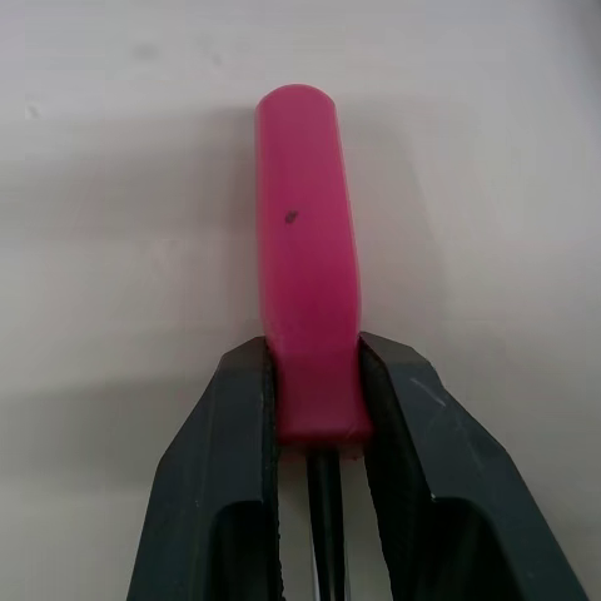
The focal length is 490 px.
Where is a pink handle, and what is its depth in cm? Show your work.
Location: (308, 259)
Edge pixels: (259, 270), (355, 261)
Apparent span = sqrt((355 - 259)**2 + (270 - 261)**2) = 96 px
Real span ~ 1.8 cm
Depth = focal length * real span / apparent span = 490 * 1.8 / 96 = 9.2 cm
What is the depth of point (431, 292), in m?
0.11
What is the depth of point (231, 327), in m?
0.10
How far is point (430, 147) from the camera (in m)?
0.12
